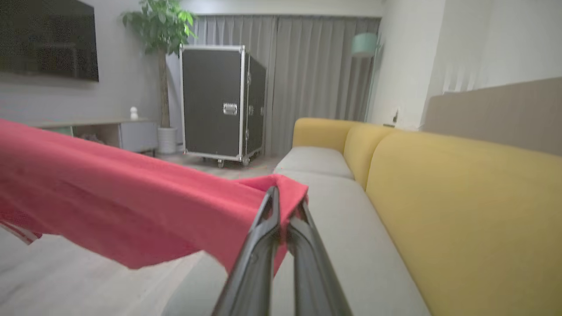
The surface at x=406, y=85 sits 167.8 cm from the camera.
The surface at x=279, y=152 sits 347.8 cm from the camera.
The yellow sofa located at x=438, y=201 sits 54.2 cm from the camera.
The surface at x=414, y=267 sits 58.8 cm from the camera.
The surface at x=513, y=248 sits 32.0 cm from the camera.
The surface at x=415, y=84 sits 151.0 cm from the camera.
